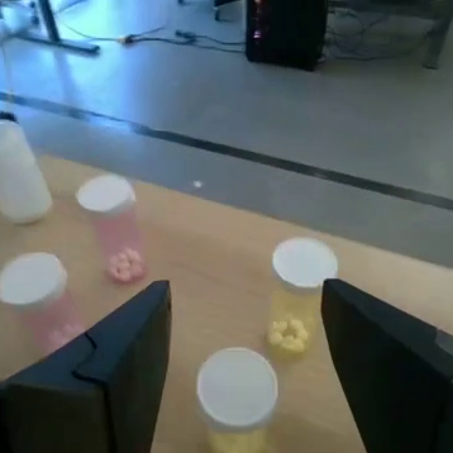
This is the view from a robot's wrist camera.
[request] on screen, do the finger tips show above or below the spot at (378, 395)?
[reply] Above
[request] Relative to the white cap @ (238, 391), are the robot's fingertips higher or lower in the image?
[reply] Higher
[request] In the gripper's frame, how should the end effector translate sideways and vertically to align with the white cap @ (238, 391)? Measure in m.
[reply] Left: 0.003 metres, then down: 0.038 metres
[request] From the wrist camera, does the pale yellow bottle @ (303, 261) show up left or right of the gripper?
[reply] Right
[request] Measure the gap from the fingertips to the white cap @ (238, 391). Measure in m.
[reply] 0.039 metres
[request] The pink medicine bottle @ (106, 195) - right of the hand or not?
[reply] Nope
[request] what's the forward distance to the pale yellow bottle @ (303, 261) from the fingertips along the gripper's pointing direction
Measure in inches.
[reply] 2.1 inches
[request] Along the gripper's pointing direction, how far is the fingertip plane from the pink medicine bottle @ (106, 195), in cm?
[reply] 9.5 centimetres
